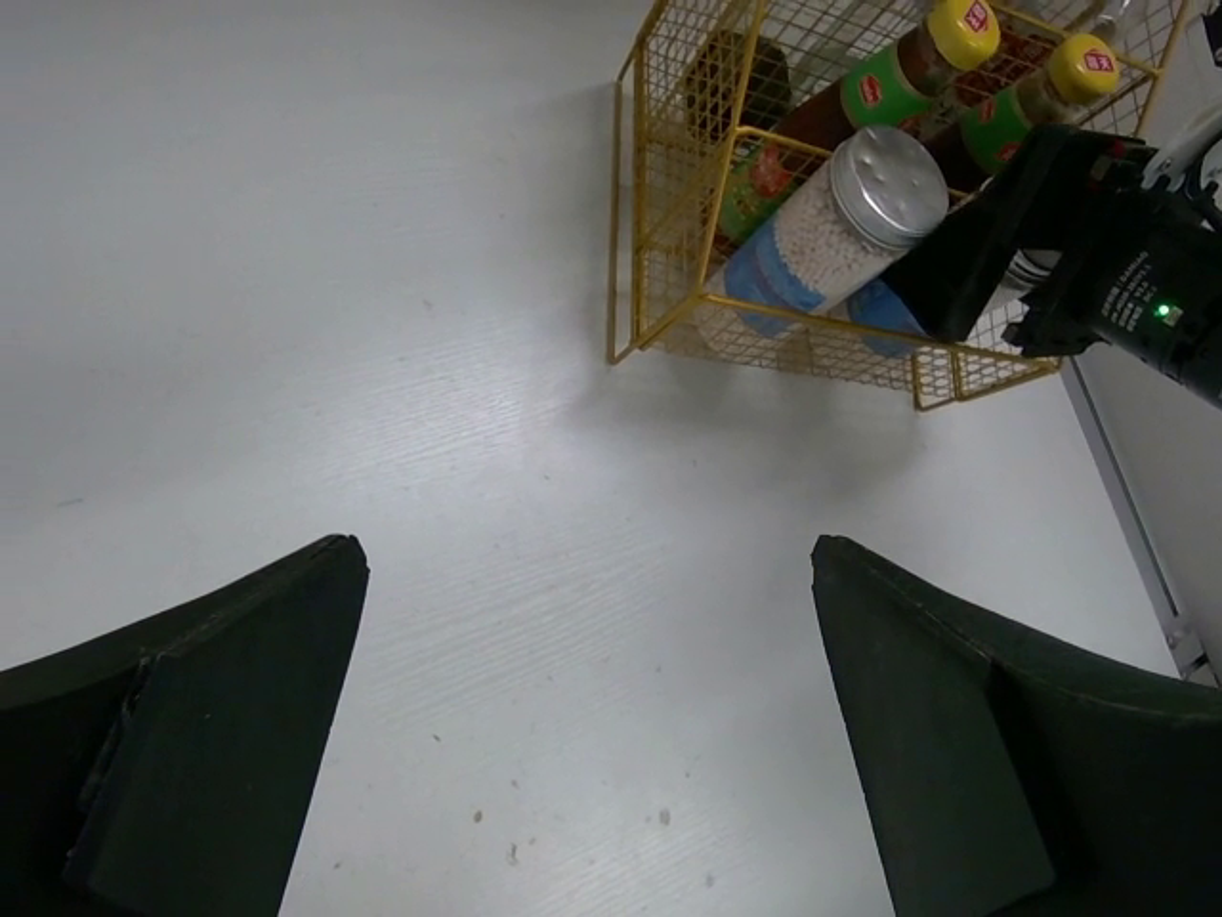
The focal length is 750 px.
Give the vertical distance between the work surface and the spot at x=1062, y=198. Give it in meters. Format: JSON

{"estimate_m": 0.226}

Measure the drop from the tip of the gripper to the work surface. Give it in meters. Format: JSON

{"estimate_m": 0.276}

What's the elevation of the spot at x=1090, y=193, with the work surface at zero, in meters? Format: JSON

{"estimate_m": 0.234}

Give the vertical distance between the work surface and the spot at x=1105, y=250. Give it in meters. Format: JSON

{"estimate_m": 0.230}

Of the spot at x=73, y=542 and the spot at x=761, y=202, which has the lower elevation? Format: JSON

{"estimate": "spot at x=73, y=542"}

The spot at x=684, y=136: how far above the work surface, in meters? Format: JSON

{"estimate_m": 0.028}

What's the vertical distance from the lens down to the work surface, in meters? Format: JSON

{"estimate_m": 0.417}

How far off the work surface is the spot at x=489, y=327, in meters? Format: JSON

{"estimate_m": 0.000}

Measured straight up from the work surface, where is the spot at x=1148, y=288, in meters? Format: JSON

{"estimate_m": 0.241}

